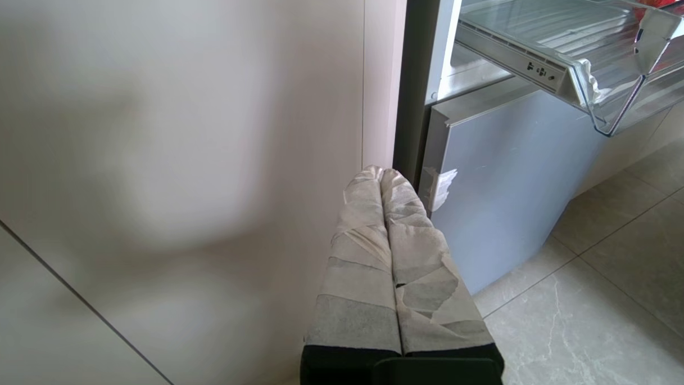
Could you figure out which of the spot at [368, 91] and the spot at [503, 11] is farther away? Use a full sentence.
Depth comparison of the spot at [368, 91] and the spot at [503, 11]: the farther is the spot at [503, 11].
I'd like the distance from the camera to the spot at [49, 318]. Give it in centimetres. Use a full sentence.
In this image, the depth of the spot at [49, 318] is roughly 44.1 cm.
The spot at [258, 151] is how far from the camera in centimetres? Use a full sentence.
Along the camera's viewing axis, the spot at [258, 151] is 47.1 cm out.
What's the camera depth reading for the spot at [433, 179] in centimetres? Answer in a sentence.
The distance from the camera to the spot at [433, 179] comes out to 62.2 cm.
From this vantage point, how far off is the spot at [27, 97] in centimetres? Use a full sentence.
The spot at [27, 97] appears at a camera distance of 31.0 cm.
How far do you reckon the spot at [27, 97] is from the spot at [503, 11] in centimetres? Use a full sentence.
A straight line from the spot at [27, 97] to the spot at [503, 11] would be 67.7 cm long.
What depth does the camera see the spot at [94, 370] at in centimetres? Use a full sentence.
Looking through the camera, the spot at [94, 370] is about 54.0 cm away.
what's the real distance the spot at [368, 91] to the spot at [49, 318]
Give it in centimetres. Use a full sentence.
The Euclidean distance from the spot at [368, 91] to the spot at [49, 318] measures 49.5 cm.
